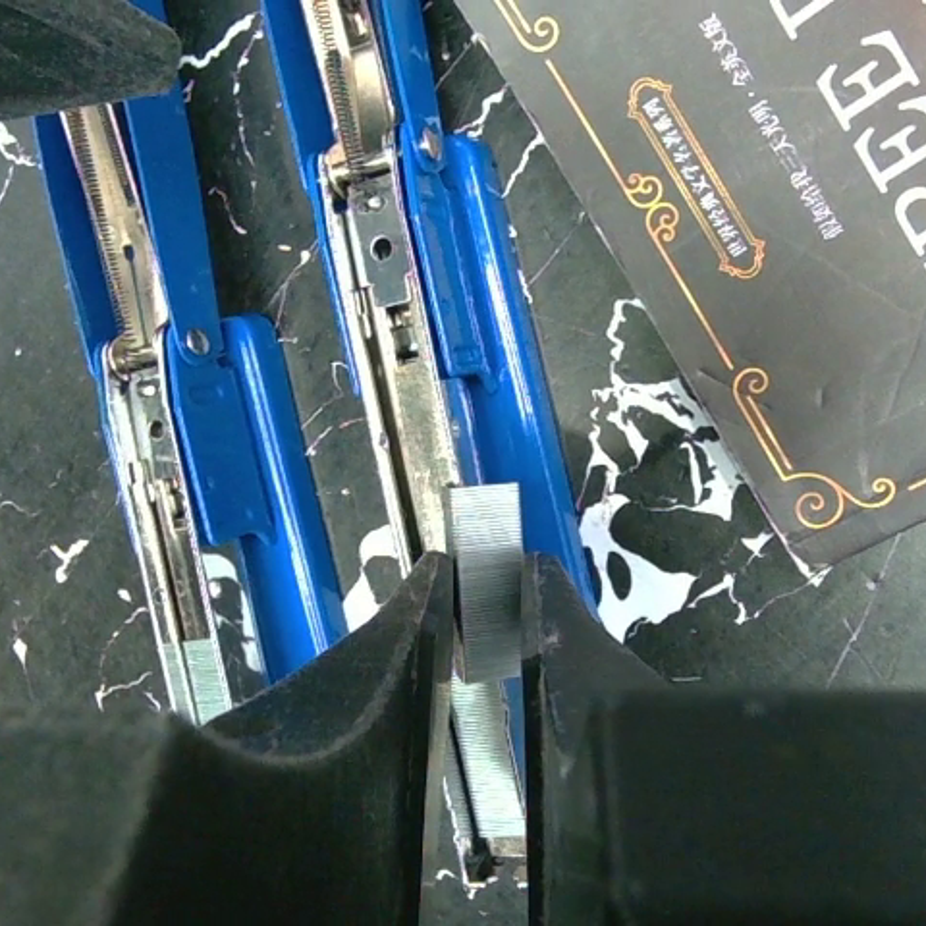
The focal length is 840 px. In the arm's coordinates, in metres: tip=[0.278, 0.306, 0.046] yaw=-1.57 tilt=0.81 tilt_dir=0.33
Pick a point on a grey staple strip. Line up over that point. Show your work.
Grey staple strip: pixel (490, 568)
Where the gripper would land: (530, 544)
Offset right in the picture ≈ 0.002 m
Offset up in the picture ≈ 0.002 m
Picture right, in the arm's axes = (cos(yaw), sin(yaw)) = (cos(-1.57), sin(-1.57)) = (0.001, -1.000)
Picture up, in the arm's axes = (-sin(yaw), cos(yaw)) = (1.000, 0.001)
Move = offset right · picture right + offset up · picture up = 0.002 · (0.001, -1.000) + 0.002 · (1.000, 0.001) = (0.002, -0.002) m
Goal = tip + move = (0.278, 0.306) + (0.002, -0.002) = (0.280, 0.304) m
Length of the move = √(0.002² + (-0.002)²) = 0.003 m
Lined up to begin with (within 0.02 m)? 0.003 < 0.02, so yes
